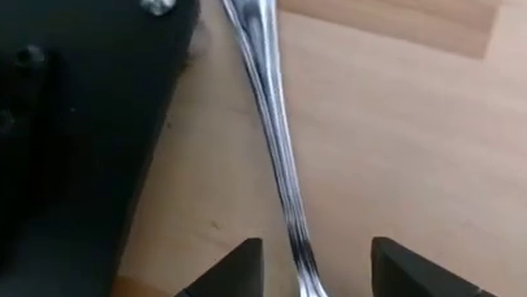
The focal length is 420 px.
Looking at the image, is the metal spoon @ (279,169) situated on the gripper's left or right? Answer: left
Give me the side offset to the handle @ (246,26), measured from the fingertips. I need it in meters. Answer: left 0.021
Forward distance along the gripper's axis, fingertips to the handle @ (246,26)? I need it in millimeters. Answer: 39
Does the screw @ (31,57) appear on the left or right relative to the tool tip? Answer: left
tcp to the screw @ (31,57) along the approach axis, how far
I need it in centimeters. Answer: 1.8
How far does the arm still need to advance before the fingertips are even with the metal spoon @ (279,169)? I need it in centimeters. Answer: 2.3
